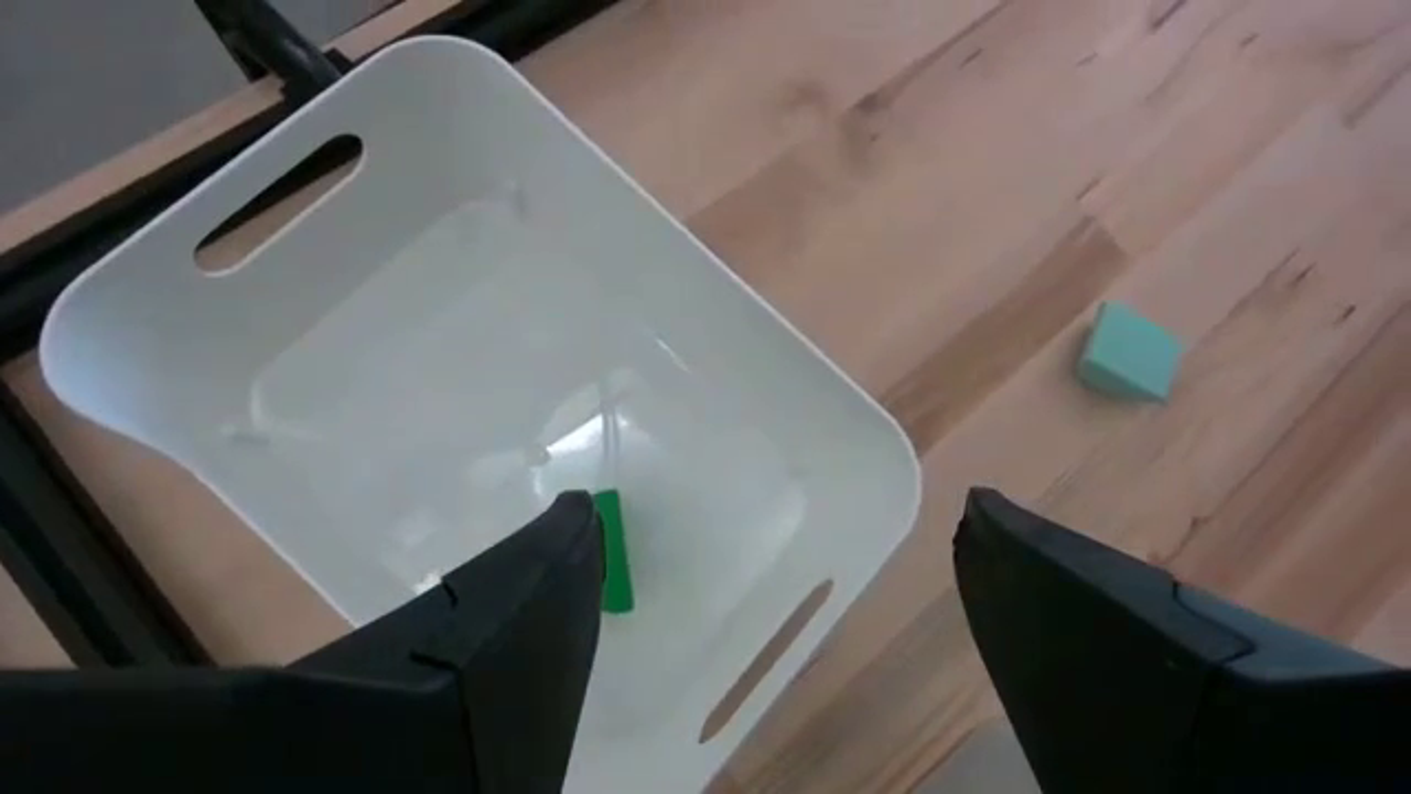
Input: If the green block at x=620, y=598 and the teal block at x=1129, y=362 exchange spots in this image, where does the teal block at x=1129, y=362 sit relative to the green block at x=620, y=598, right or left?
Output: Left.
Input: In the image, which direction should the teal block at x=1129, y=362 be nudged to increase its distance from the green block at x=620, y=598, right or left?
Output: Right.
